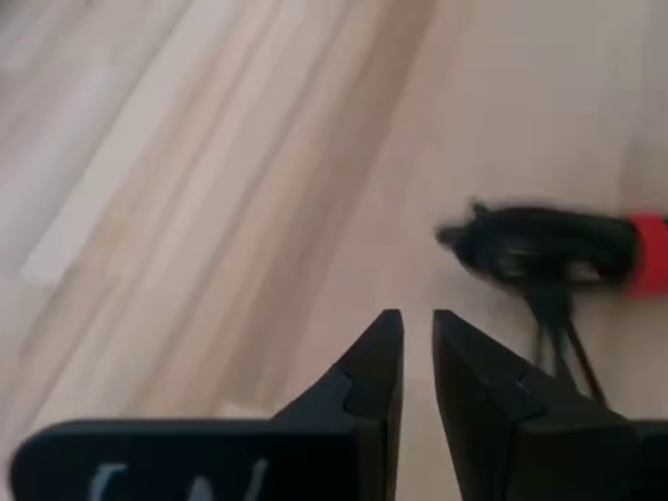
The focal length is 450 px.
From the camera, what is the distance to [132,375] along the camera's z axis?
19.3cm

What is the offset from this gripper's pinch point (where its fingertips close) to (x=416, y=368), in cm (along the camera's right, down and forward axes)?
(1.2, 2.6, 6.6)

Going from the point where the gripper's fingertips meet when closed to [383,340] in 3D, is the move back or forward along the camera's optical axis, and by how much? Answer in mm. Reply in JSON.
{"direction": "back", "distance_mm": 22}

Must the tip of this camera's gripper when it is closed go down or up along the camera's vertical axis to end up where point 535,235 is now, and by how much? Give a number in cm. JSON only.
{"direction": "up", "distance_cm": 2.5}

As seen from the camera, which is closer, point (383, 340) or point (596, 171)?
point (383, 340)

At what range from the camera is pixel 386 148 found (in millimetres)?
216

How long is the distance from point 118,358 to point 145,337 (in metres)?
0.013

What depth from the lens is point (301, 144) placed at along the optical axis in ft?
0.739

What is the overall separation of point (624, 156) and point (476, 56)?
0.090 m

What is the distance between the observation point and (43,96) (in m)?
0.266

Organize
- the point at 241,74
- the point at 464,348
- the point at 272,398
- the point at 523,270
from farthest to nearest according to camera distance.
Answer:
1. the point at 241,74
2. the point at 272,398
3. the point at 523,270
4. the point at 464,348

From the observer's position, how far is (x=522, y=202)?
0.194 metres

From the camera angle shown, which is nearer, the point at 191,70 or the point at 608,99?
the point at 608,99

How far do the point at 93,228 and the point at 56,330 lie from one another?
1.93 inches

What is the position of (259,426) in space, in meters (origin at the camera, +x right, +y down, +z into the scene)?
(-0.006, 0.014, 0.036)

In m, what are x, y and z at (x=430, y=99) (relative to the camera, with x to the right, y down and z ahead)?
(0.049, -0.076, 0.223)

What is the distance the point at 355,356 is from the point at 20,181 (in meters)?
0.239

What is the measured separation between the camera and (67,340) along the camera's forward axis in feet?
0.671

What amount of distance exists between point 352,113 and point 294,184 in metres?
0.048

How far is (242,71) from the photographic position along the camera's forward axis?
250 millimetres

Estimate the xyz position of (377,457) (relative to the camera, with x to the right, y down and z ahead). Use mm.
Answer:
(5, 23, 49)

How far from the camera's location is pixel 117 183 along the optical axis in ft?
0.768

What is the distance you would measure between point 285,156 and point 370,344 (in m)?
0.156

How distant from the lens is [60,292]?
0.215m

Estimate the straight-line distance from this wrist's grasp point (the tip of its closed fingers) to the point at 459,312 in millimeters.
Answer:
78

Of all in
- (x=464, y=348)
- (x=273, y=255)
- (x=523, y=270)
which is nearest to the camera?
(x=464, y=348)

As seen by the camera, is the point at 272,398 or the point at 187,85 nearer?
the point at 272,398
